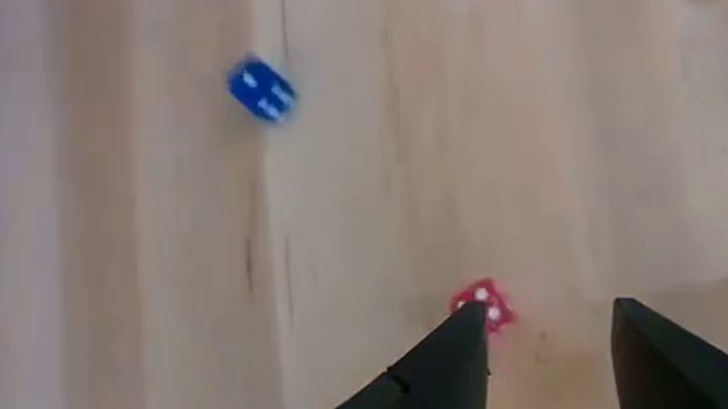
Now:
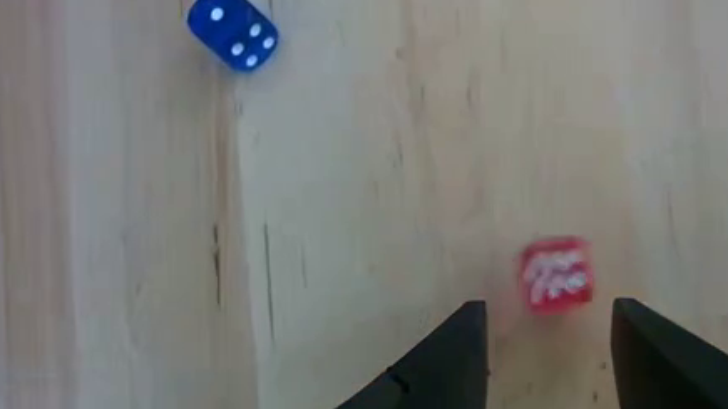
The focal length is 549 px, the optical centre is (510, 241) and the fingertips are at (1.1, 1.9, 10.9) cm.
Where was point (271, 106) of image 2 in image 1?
[291, 146]
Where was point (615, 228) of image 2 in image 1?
[552, 234]
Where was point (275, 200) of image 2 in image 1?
[294, 218]
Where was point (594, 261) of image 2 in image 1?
[537, 262]
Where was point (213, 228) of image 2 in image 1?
[246, 242]
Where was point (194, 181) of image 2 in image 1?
[233, 206]
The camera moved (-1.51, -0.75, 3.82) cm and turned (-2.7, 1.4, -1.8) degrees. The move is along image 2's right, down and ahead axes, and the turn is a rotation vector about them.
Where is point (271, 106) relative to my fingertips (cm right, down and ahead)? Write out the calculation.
Match in image 1: (291, 146)
Lens distortion: small
With the camera's turn undone = (291, 146) rotated by (2.7, -1.4, 1.8) degrees = (277, 111)
Disparity in x = 277 - 271 = 6 px, too small to triangulate
Depth by eye ≈ 13.4 cm
Right of the camera = (x - centre x) × depth / focal length = (271 - 510) × 13.4 / 549 = -5.8 cm
Down from the camera = (y - centre y) × depth / focal length = (106 - 241) × 13.4 / 549 = -3.3 cm
From the fingertips = (right, down, depth) - fingertips = (-5.8, -3.3, 13.4) - (1.1, 1.9, 10.9) = (-6.9, -5.2, 2.5) cm
If I closed now, would that point be between the fingertips? no
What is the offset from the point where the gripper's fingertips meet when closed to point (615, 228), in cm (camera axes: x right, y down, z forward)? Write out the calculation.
Match in image 1: (552, 234)
Lens distortion: small
With the camera's turn undone = (552, 234) rotated by (2.7, -1.4, 1.8) degrees = (539, 209)
Disparity in x = 539 - 615 = -76 px
Pixels from centre = 539 - 510 = 29 px
Depth = (focal length × move right - pixels from centre × move ahead) / disparity = (549 × (-1.51) - 29 × 3.82) / (-76) = (-828.99 - 110.78) / (-76) = -939.77 / (-76) = 12.4 cm
Right of the camera = (x - centre x) × depth / focal length = (615 - 510) × 12.4 / 549 = 2.4 cm
Down from the camera = (y - centre y) × depth / focal length = (228 - 241) × 12.4 / 549 = -0.3 cm
From the fingertips = (right, down, depth) - fingertips = (2.4, -0.3, 12.4) - (1.1, 1.9, 10.9) = (1.3, -2.2, 1.5) cm
If I closed now, would that point be between the fingertips? no
